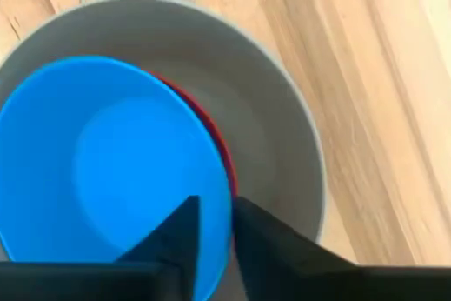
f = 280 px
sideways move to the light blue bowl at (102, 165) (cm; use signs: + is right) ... -6.2
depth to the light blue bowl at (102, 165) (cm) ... 15.6
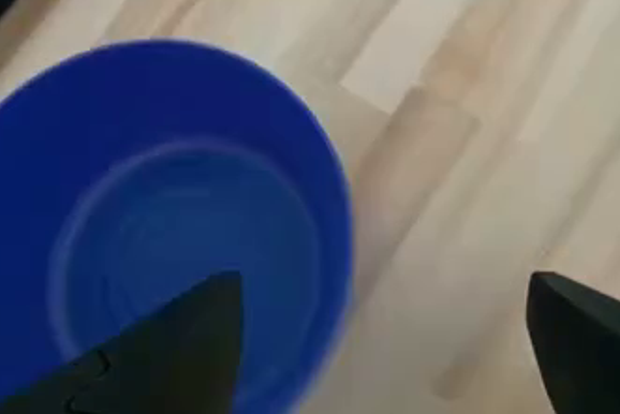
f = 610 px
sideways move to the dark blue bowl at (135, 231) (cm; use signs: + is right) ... -7.5
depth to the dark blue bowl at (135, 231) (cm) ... 19.7
